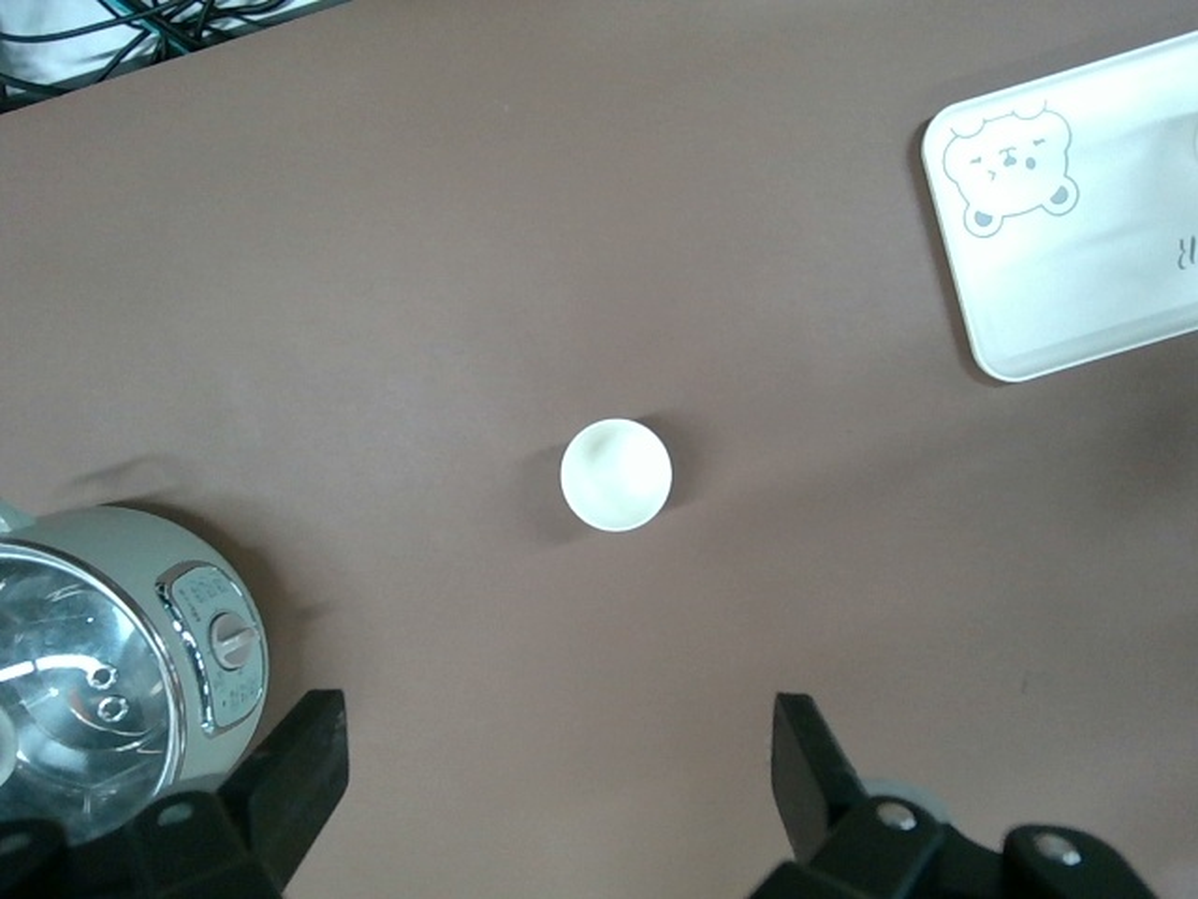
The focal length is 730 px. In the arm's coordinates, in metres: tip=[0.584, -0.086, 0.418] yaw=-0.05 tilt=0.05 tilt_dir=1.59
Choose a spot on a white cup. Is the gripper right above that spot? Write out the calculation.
White cup: at (618, 472)
Where the gripper would land: (593, 529)
Offset right in the image ~ 0.019 m
Offset up in the image ~ 0.036 m
Image right, in the arm's axes = (cos(yaw), sin(yaw)) = (cos(-0.05), sin(-0.05)) = (0.999, -0.050)
Image up, in the arm's axes = (-sin(yaw), cos(yaw)) = (0.050, 0.999)
Move = offset right * image right + offset up * image up = 0.019 * (0.999, -0.050) + 0.036 * (0.050, 0.999) = (0.021, 0.035) m
Goal = tip + move = (0.584, -0.086) + (0.021, 0.035) = (0.605, -0.051) m
Distance to move = sqrt(0.021**2 + 0.035**2) = 0.041 m
Lined up (within 0.02 m)? 0.041 >= 0.02, so no
